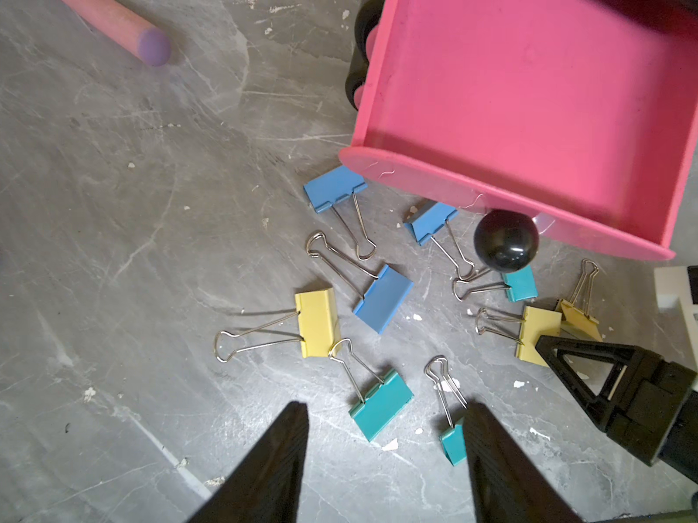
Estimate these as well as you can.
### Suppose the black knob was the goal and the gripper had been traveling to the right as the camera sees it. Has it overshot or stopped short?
stopped short

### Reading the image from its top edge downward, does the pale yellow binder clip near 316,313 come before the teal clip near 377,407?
yes

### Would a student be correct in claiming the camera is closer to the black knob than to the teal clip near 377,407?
yes

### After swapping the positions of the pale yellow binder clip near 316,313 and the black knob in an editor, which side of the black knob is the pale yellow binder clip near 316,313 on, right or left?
right

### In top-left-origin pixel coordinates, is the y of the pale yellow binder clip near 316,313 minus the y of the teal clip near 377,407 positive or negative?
negative

